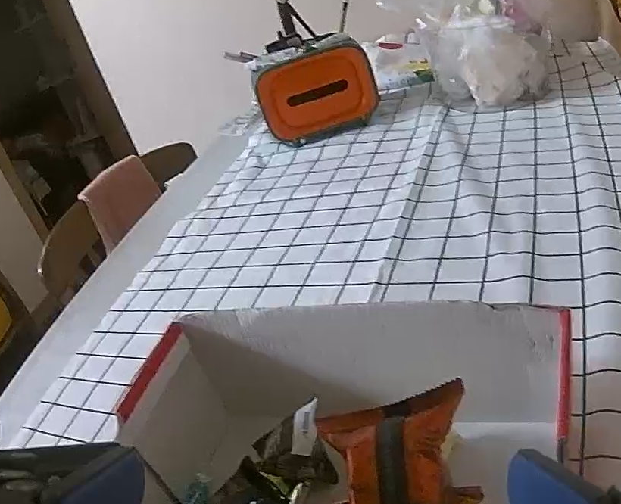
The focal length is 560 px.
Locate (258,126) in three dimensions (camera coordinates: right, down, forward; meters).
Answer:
(-0.102, -0.247, 1.091)

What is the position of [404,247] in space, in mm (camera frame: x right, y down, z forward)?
(98, -6, 591)

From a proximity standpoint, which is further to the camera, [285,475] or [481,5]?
[481,5]

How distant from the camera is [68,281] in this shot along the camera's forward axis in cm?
91.1

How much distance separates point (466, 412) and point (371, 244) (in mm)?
273

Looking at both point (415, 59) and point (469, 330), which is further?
point (415, 59)

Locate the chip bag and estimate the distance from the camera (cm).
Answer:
(401, 474), 25.7 cm

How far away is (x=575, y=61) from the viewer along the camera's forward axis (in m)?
0.87

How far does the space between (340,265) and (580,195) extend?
276mm

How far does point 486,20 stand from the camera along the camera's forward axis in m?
0.77

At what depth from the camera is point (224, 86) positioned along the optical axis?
1374 millimetres

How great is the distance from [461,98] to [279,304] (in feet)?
1.66

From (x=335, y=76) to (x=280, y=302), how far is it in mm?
442

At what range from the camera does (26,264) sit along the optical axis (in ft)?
7.22

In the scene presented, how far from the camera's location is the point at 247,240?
2.332 ft

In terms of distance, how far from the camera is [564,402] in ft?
0.80

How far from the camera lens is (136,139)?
1.55 metres

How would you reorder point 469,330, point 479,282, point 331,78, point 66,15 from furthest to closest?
point 66,15, point 331,78, point 479,282, point 469,330
